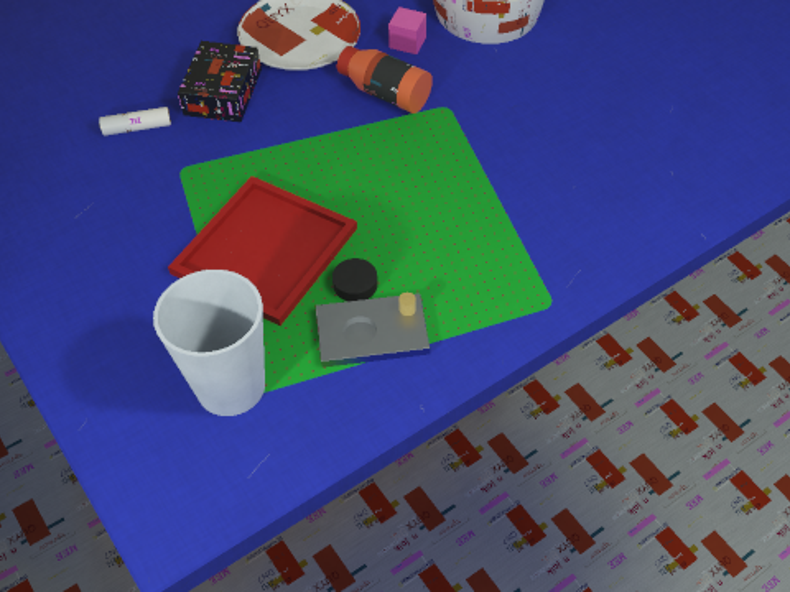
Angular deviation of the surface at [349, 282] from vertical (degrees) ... 89
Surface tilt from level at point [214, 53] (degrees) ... 0
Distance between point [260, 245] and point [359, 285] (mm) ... 106
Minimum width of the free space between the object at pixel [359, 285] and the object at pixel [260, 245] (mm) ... 13
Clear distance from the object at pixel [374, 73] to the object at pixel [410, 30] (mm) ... 44
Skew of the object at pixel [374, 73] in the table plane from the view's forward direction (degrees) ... 55
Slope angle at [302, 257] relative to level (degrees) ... 1
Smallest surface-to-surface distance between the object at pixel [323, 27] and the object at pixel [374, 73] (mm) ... 14
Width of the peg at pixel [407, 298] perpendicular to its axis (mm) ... 14
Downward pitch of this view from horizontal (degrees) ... 53
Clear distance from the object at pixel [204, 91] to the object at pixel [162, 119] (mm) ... 13
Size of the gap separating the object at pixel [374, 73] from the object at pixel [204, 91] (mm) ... 84
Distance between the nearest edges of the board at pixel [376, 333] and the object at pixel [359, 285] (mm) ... 5
